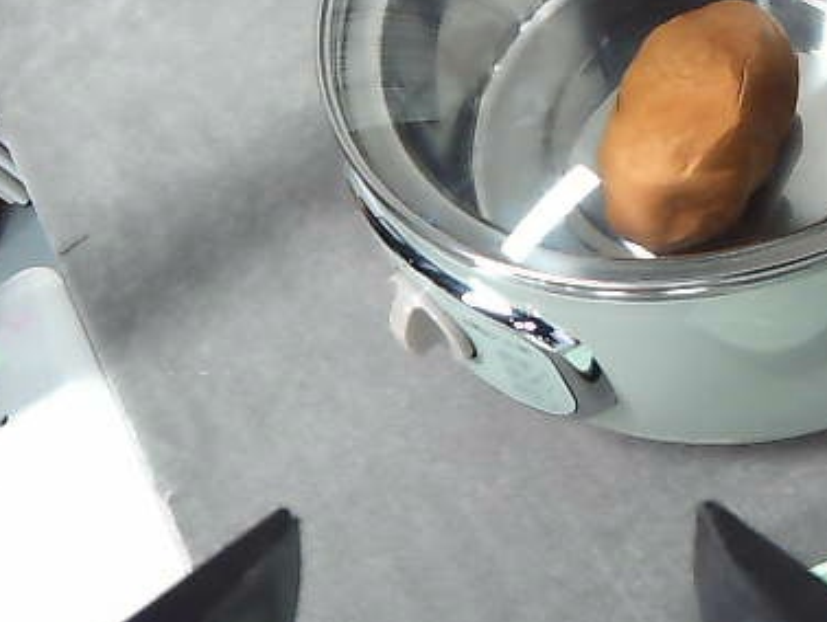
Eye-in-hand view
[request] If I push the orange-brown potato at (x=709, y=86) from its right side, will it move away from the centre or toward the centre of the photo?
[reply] toward the centre
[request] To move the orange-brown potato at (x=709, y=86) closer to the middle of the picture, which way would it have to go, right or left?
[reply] left
